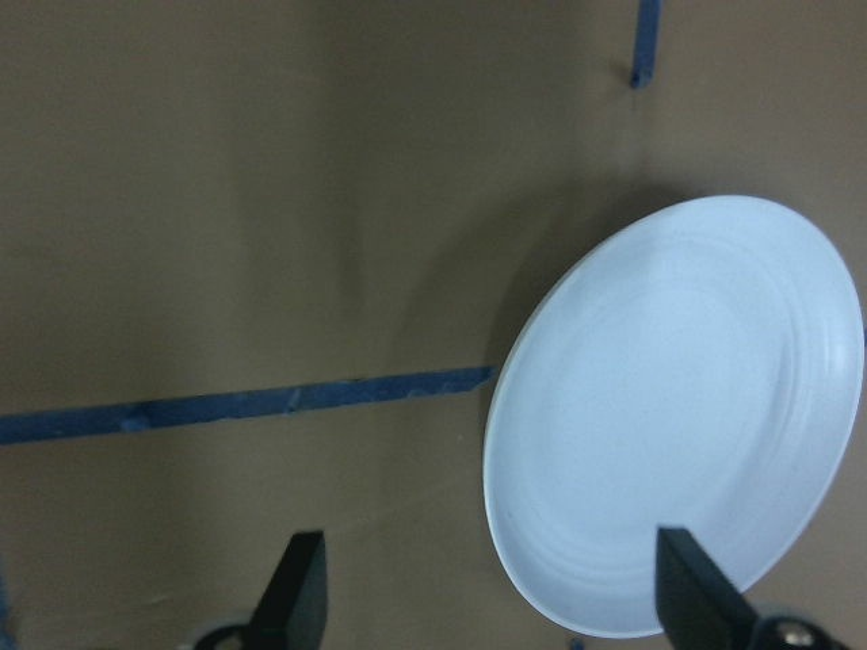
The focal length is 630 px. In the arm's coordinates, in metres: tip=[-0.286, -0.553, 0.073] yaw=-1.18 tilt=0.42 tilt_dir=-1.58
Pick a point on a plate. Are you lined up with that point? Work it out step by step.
Plate: at (679, 386)
Going straight down, the gripper lands at: (380, 419)
Gap right in the picture ≈ 0.143 m
Gap up in the picture ≈ -0.008 m (measured in the arm's xy plane; from this camera angle, the point appears above the landing spot)
Picture right, in the arm's axes = (cos(yaw), sin(yaw)) = (cos(-1.18), sin(-1.18)) = (0.381, -0.925)
Picture up, in the arm's axes = (-sin(yaw), cos(yaw)) = (0.925, 0.381)
Move = gap right × picture right + gap up × picture up = 0.143 × (0.381, -0.925) + (-0.008) × (0.925, 0.381) = (0.047, -0.135) m
New position = tip + move = (-0.286, -0.553) + (0.047, -0.135) = (-0.239, -0.688) m
Length of the move = √(0.047² + (-0.135)²) = 0.143 m
Lined up (within 0.02 m)? 0.143 ≥ 0.02, so no
